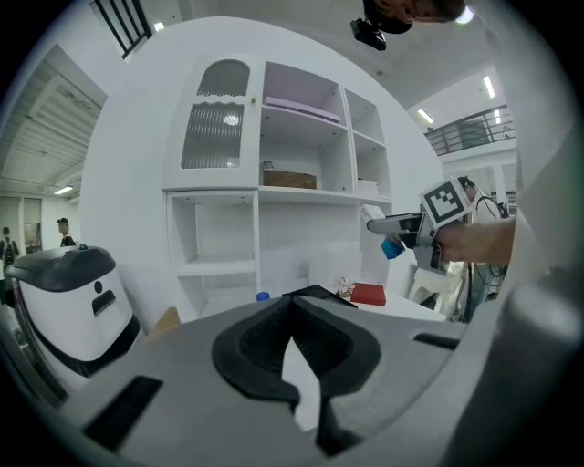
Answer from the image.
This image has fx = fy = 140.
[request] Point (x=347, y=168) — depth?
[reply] 21.9 in
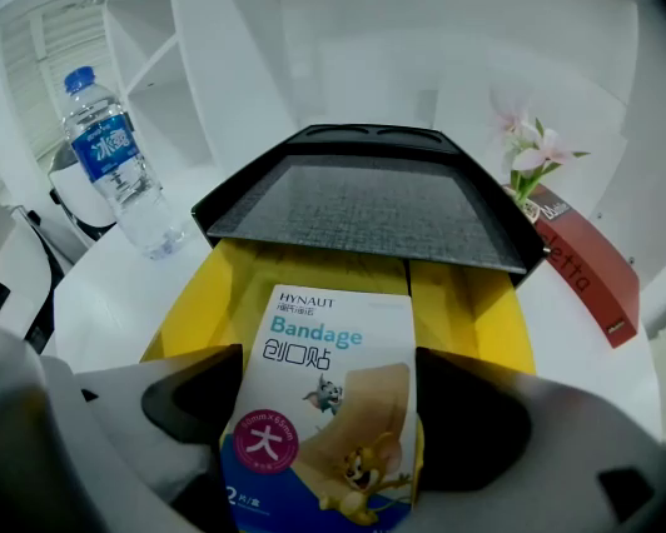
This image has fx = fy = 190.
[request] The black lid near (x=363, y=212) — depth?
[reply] 4.5 in
